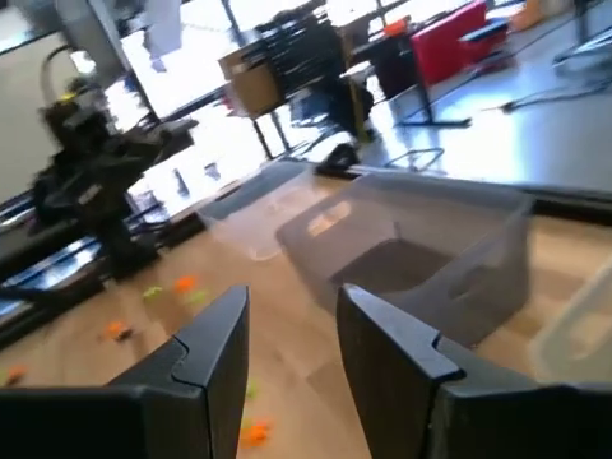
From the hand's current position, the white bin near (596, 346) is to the right.
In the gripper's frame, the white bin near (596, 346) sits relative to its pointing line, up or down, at 0.076 m down.
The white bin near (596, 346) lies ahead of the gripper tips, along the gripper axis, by 0.082 m.
